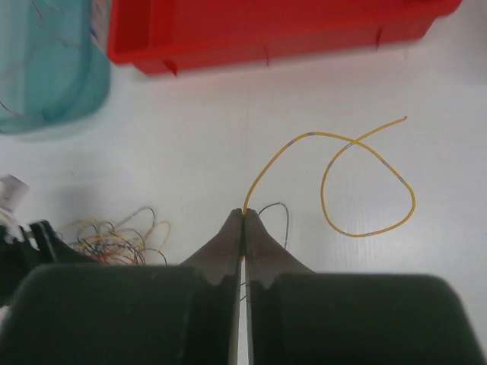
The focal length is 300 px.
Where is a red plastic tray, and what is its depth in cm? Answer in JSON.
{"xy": [161, 36], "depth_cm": 47.0}
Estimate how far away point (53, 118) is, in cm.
43.8
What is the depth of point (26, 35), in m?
0.55
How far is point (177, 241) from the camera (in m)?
0.42
